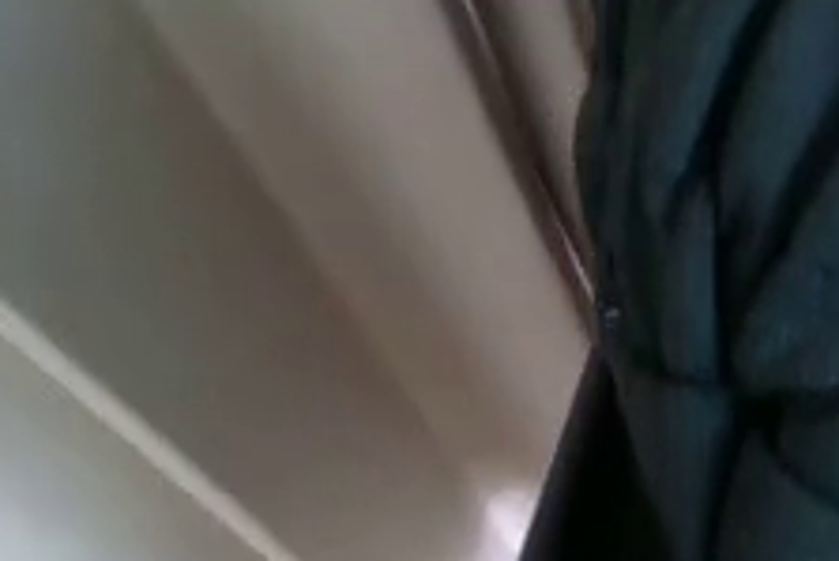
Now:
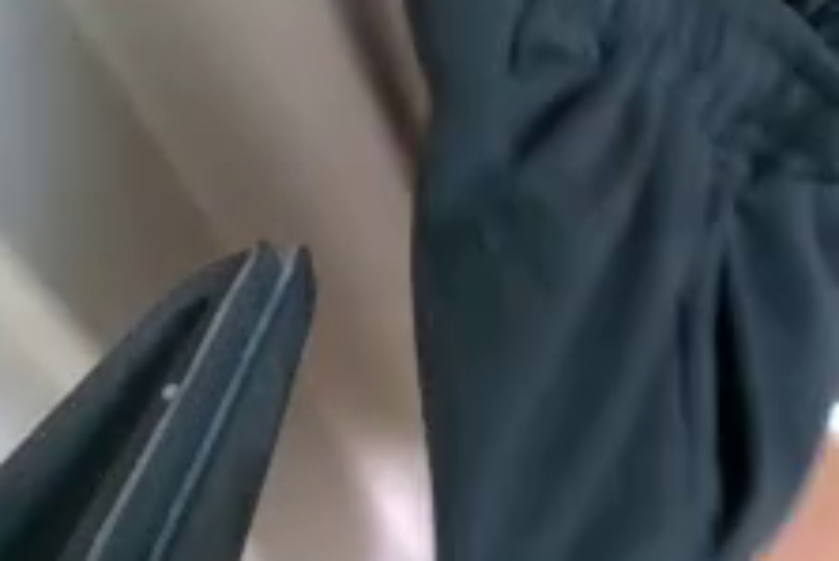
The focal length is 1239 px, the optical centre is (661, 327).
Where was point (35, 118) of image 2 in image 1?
[139, 181]
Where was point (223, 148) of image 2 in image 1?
[358, 205]
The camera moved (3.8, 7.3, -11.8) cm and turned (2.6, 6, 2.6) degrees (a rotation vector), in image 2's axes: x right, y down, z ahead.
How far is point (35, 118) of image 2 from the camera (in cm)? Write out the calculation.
Same point in image 1: (139, 181)
Lens distortion: small
With the camera's turn undone = (139, 181) rotated by (-2.6, -6, -2.6) degrees = (-24, 260)
Parallax in y = 260 - 118 = 142 px
Pixels from centre = 260 - 327 = -67 px
Depth = (focal length · move down - pixels from centre · move ahead) / parallax = (1239 · 7.3 - (-67) · (-11.8)) / 142 = (9044.7 - 790.6) / 142 = 8254.1 / 142 = 58.1 cm
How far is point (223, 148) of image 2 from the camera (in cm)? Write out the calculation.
Same point in image 1: (358, 205)
Lens distortion: small
With the camera's turn undone = (358, 205) rotated by (-2.6, -6, -2.6) degrees = (213, 276)
Parallax in y = 276 - 148 = 128 px
Pixels from centre = 276 - 327 = -51 px
Depth = (focal length · move down - pixels from centre · move ahead) / parallax = (1239 · 7.3 - (-51) · (-11.8)) / 128 = (9044.7 - 601.8) / 128 = 8442.9 / 128 = 66.0 cm
